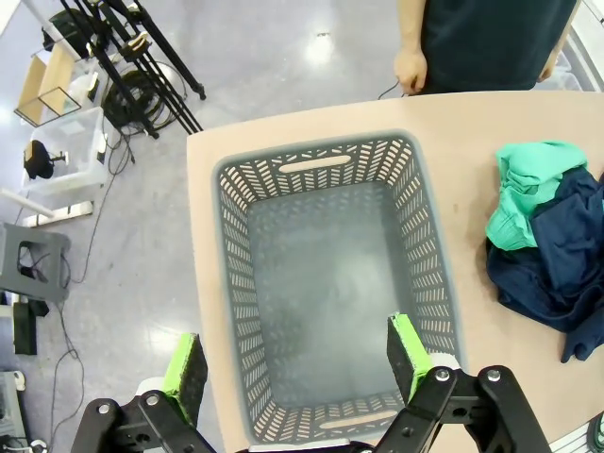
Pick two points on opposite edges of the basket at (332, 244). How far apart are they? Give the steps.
Real size ≈ 21.9 cm
Edges: (231, 303), (447, 276)
Size in the image = √((447 - 231)² + (303 - 276)²) = 218 px
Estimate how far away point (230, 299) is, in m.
0.33
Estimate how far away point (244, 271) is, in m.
0.40
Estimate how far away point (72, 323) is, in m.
1.32
